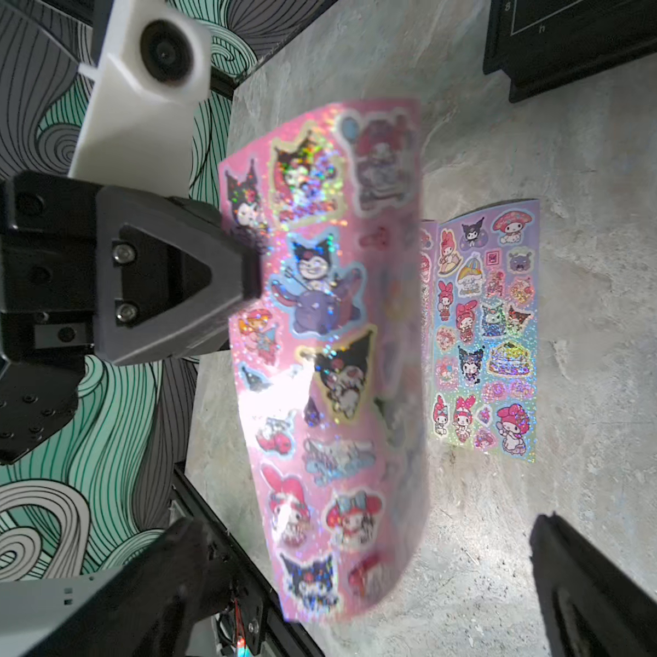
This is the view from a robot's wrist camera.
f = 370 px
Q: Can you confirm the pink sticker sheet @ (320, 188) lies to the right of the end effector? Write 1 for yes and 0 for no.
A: 0
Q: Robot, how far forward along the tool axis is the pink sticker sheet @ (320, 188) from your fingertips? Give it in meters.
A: 0.044 meters.
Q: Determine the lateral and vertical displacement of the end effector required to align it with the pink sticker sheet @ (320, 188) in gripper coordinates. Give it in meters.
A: Left: 0.012 meters / up: 0.074 meters.
